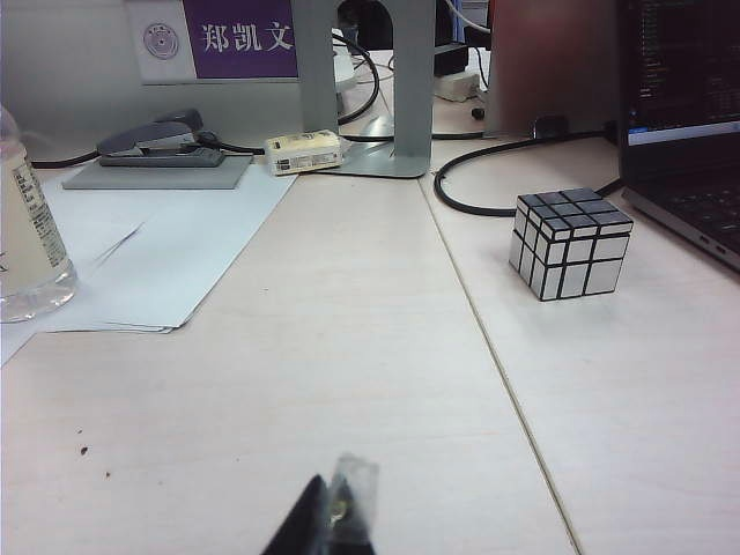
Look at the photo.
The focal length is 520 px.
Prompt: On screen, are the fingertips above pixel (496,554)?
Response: Yes.

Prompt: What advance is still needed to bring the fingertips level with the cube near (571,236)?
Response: 24.4 centimeters.

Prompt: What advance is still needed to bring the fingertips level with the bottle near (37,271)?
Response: 23.6 centimeters.

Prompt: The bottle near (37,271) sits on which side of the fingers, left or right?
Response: Pretty sure it's left.

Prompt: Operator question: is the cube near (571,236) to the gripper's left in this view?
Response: No.

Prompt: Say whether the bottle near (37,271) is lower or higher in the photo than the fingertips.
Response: The bottle near (37,271) is higher in the photo.

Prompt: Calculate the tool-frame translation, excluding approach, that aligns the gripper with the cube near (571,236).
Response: The sideways and vertical offset from the gripper's axis to the cube near (571,236) is 13.0 centimeters to the right and 7.5 centimeters down.

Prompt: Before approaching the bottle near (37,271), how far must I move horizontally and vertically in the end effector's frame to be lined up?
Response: The gripper should go 22.3 centimeters to the left and 10.1 centimeters down.

